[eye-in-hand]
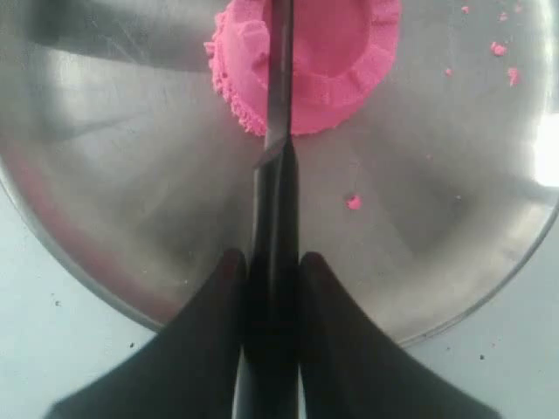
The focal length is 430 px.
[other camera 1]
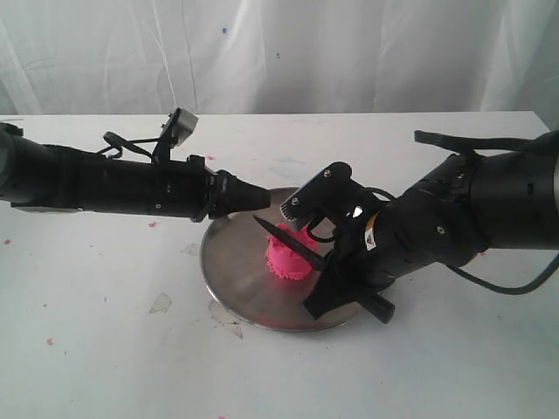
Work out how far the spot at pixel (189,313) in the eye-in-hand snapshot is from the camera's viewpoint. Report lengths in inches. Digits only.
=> 3.5
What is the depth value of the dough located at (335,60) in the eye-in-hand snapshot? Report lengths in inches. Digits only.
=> 6.0
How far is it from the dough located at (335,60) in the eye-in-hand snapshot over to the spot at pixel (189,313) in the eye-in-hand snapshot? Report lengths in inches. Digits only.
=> 4.1
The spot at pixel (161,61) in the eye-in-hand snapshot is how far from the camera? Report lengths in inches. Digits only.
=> 7.2
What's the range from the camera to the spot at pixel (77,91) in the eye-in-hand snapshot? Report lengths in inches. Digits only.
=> 6.9
